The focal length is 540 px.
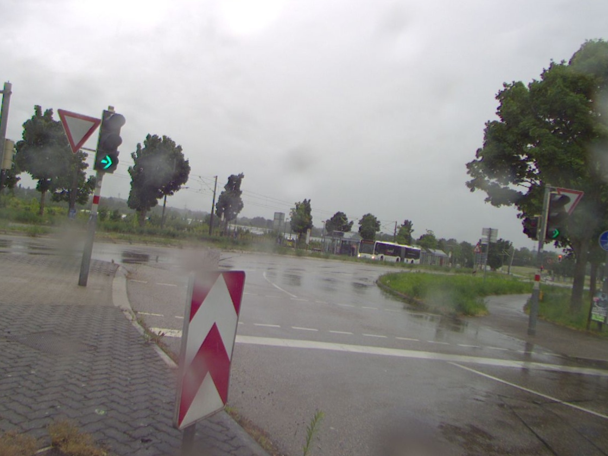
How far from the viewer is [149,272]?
578 inches

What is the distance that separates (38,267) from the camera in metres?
11.4

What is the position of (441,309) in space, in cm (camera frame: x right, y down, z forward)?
(404, 232, 1655)

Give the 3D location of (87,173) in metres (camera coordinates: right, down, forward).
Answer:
(-25.07, -6.00, 59.57)

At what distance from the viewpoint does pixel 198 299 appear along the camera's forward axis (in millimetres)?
10964

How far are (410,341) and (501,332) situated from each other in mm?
5178

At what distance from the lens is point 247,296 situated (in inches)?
505

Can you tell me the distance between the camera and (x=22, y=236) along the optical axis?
64.0 ft

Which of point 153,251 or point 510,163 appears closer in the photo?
point 510,163

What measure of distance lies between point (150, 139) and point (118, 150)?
4228cm

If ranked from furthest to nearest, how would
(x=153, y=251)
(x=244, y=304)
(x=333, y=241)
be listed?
(x=333, y=241) > (x=153, y=251) > (x=244, y=304)

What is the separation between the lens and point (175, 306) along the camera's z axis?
9675 millimetres

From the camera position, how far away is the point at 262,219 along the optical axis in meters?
2.77

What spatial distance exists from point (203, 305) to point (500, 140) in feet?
45.3

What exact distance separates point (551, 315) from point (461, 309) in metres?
5.28

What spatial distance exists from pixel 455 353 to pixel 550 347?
3.98 m

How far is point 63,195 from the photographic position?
5812cm

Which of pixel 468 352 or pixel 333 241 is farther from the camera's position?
pixel 333 241

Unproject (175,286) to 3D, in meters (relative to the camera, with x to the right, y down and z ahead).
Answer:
(-3.08, 1.34, 12.54)

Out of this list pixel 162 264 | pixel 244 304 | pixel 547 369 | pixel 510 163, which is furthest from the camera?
pixel 510 163

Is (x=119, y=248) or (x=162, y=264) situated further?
(x=119, y=248)

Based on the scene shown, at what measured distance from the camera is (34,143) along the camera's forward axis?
40.2 m

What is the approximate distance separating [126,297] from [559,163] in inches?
552
